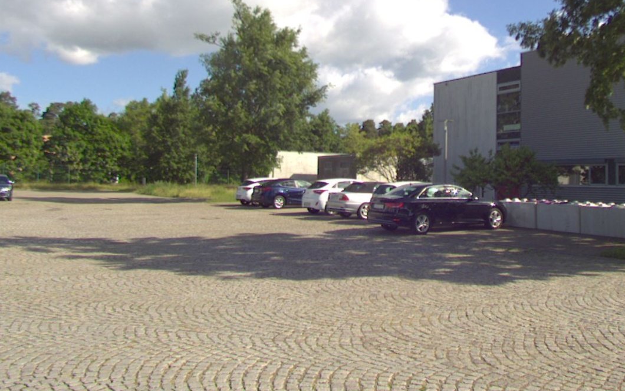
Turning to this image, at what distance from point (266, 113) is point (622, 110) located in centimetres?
2500

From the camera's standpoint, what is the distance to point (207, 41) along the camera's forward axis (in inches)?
2183

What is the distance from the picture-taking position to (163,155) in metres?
67.0

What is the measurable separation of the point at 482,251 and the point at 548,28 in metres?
5.13

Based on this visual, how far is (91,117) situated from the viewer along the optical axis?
264 feet

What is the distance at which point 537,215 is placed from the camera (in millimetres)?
17708

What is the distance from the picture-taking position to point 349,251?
1381 cm

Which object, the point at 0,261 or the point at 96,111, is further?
the point at 96,111

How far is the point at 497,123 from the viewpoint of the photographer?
34262 millimetres

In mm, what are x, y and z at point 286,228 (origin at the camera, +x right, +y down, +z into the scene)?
(-828, 1077, 20427)

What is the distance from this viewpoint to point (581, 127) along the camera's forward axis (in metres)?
28.8

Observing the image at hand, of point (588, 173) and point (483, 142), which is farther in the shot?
point (483, 142)

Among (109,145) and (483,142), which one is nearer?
(483,142)

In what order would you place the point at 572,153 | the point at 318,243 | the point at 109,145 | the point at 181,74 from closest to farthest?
the point at 318,243, the point at 572,153, the point at 181,74, the point at 109,145

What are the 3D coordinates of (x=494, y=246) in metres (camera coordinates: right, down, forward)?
(4.48, 1.23, 14.15)

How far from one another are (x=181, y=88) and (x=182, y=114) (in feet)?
10.6

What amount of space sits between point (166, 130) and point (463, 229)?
2199 inches

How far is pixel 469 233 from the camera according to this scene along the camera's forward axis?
1777 cm

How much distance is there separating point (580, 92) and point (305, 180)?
136 feet

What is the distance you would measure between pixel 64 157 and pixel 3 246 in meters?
71.5

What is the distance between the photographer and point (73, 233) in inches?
756

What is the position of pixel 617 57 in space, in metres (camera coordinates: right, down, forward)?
(6.64, -2.90, 12.07)

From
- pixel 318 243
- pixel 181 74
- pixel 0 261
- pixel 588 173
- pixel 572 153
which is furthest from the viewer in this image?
pixel 181 74
